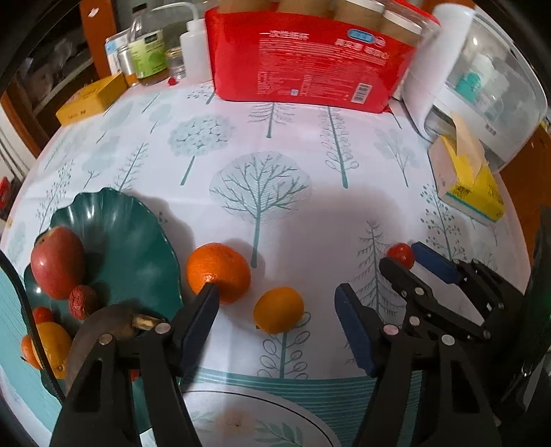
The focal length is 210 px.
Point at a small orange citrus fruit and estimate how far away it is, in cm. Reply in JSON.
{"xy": [215, 263], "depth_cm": 13.1}
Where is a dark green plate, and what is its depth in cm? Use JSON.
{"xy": [133, 264], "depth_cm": 15.4}
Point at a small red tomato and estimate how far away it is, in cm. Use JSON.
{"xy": [400, 252], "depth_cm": 16.2}
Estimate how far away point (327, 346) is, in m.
0.147
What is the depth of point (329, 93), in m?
0.249
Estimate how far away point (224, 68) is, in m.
0.208
